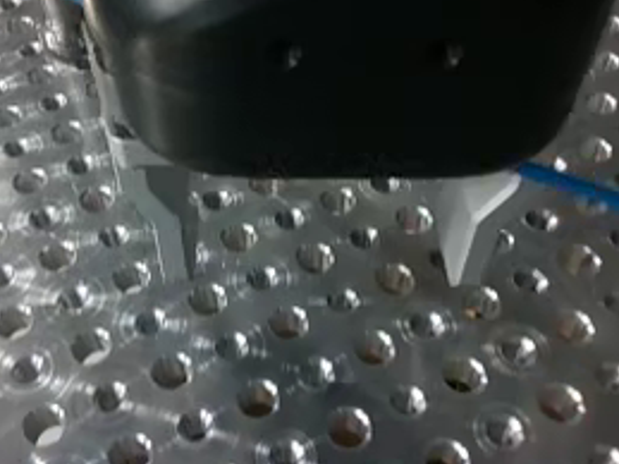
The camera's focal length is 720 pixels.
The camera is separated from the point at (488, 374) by 16.1 centimetres.
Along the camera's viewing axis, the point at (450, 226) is 15.8 centimetres out.
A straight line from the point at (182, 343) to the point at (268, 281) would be 2.6 centimetres long.
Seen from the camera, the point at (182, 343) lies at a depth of 16.3 centimetres.
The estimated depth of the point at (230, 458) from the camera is 14.8 centimetres.
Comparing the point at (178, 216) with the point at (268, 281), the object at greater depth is the point at (268, 281).
